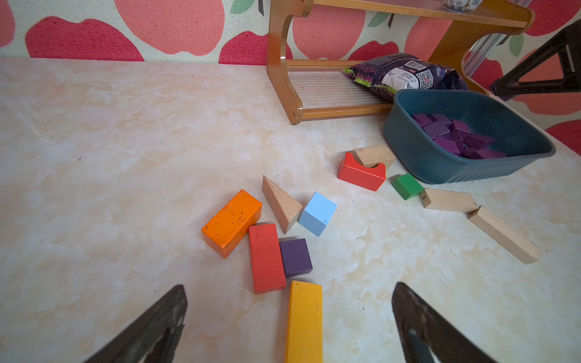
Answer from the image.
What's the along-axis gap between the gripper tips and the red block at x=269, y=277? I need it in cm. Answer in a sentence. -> In the gripper's forward direction, the gap from the tips to the red block at x=269, y=277 measures 6.8 centimetres.
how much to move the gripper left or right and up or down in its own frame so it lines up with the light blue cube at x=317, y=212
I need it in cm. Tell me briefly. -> Move the gripper 3.4 centimetres right and 4.5 centimetres down.
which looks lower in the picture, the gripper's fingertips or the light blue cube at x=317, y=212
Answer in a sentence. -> In the picture, the gripper's fingertips appear lower than the light blue cube at x=317, y=212.
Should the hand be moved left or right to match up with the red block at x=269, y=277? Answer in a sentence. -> Compared with the jaws, the red block at x=269, y=277 is off to the left.
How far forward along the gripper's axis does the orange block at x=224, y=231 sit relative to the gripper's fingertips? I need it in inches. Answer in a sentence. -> Measured along the approach axis, the fingertips are short of the orange block at x=224, y=231 by 3.5 inches.
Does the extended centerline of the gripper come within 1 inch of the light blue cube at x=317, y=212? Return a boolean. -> False
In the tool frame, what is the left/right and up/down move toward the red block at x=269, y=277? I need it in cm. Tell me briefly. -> It's 1.6 centimetres left and 7.7 centimetres down.
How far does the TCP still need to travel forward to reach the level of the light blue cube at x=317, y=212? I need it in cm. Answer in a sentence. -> The light blue cube at x=317, y=212 lies ahead of the gripper tips, along the gripper axis, by 12.0 centimetres.
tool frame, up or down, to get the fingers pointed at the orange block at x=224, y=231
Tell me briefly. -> It's down.
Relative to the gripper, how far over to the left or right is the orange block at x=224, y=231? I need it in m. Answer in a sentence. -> To be in line with the orange block at x=224, y=231, the fingertips should slide 0.059 metres left.
